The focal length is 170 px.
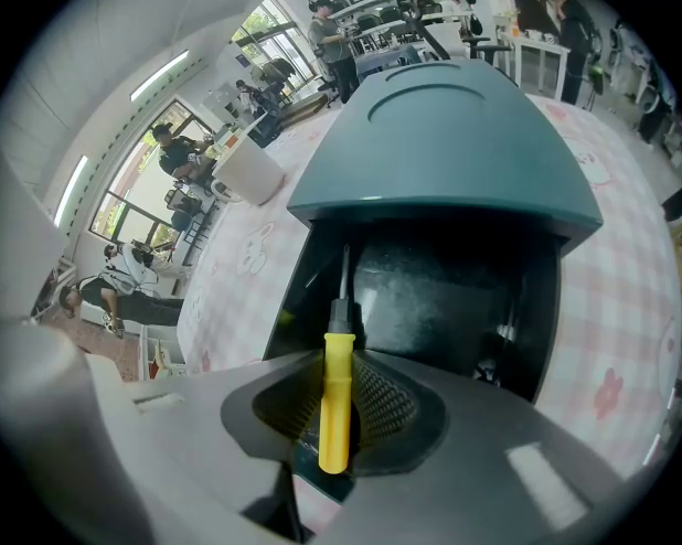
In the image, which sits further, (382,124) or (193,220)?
(193,220)

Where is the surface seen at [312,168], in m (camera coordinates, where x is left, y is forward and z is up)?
(0.018, 0.095, 0.066)

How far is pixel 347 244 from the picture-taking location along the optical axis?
12.7cm

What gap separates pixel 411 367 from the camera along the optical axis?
0.080 m

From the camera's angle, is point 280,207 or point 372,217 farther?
point 280,207

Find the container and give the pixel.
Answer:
[455, 137]

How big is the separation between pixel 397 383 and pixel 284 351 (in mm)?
70

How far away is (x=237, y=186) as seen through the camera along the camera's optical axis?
21.6 cm

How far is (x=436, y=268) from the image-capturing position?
99 mm

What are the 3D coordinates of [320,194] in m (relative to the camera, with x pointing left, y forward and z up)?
(0.011, 0.082, 0.041)

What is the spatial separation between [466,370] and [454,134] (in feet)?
0.411

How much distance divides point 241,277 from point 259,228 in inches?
3.07

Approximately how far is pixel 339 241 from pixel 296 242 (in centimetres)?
8.2

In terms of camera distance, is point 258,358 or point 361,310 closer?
point 361,310

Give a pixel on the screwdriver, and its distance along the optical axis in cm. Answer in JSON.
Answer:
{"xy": [334, 402], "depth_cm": 9.0}

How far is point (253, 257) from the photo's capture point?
0.217 meters

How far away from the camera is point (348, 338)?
0.331 ft

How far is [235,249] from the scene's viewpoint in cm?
25.4

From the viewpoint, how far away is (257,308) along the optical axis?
17.8 centimetres
